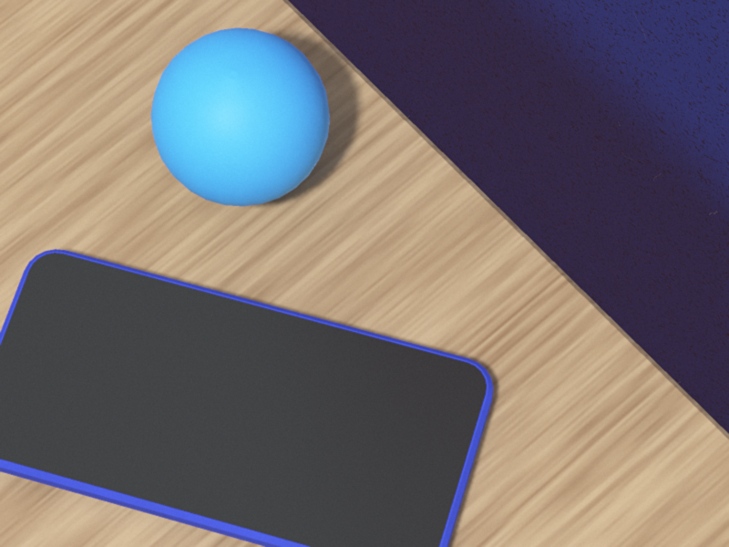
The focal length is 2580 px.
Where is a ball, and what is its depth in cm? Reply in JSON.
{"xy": [240, 117], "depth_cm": 79.5}
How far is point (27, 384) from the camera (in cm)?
81.1
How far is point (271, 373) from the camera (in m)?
0.810
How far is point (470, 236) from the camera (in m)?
0.835
